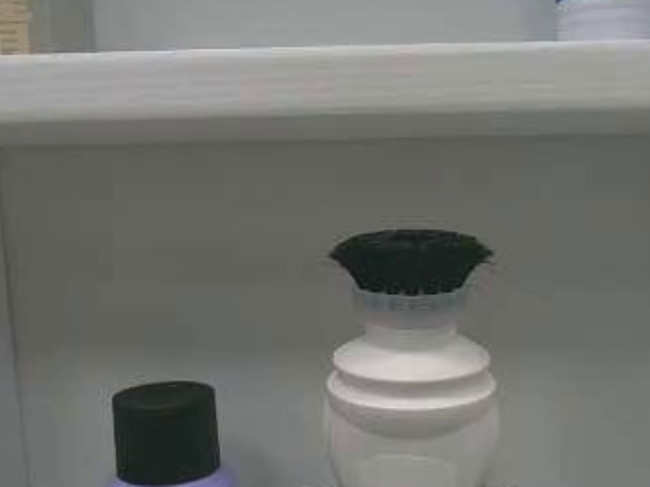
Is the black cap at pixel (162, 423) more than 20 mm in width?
yes
